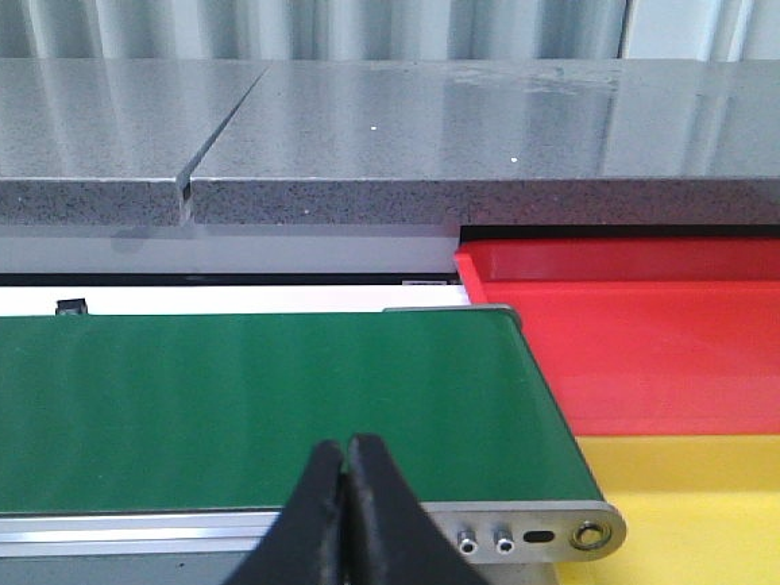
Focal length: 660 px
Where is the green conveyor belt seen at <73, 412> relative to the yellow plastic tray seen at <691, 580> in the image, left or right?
left
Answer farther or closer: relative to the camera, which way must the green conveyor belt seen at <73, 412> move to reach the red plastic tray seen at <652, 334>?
farther
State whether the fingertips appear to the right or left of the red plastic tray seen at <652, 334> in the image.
left
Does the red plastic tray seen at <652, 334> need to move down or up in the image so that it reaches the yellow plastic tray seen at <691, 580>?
down
